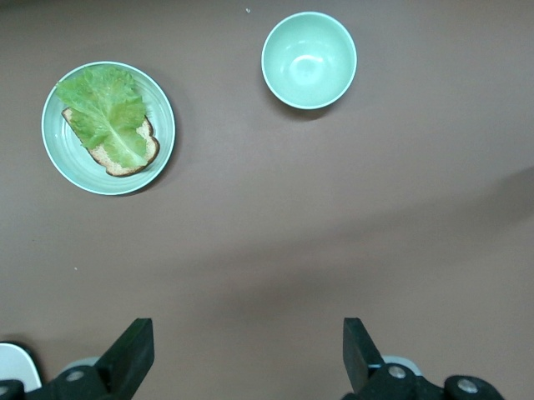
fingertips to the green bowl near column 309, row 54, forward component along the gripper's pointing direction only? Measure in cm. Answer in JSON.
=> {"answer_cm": 34.9}
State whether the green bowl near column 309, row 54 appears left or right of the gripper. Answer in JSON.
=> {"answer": "right"}
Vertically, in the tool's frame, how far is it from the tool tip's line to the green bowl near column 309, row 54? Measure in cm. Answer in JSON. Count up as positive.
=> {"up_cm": 25.9}
